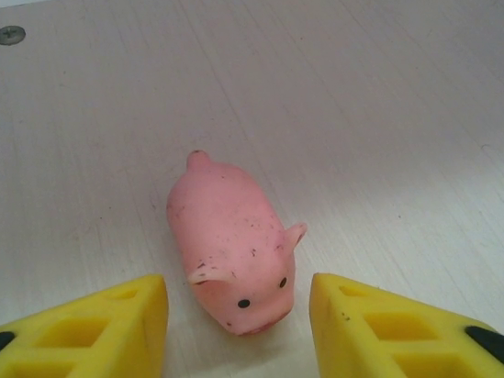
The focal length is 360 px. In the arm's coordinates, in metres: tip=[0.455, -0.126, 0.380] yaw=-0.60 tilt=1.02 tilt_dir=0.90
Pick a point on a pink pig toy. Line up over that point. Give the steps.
Pink pig toy: pixel (235, 245)
Going straight down, the gripper lands at: (238, 292)
Error right in the picture ≈ -0.002 m
Error up in the picture ≈ 0.008 m
Picture right, in the arm's axes = (cos(yaw), sin(yaw)) = (cos(-0.60), sin(-0.60)) = (0.825, -0.565)
Picture up, in the arm's axes = (-sin(yaw), cos(yaw)) = (0.565, 0.825)
Move = error right × picture right + error up × picture up = -0.002 × (0.825, -0.565) + 0.008 × (0.565, 0.825) = (0.003, 0.008) m
New position = tip + move = (0.455, -0.126) + (0.003, 0.008) = (0.458, -0.118) m
Length of the move = √(0.003² + 0.008²) = 0.009 m
Lined up already (within 0.02 m)? 0.009 < 0.02, so yes
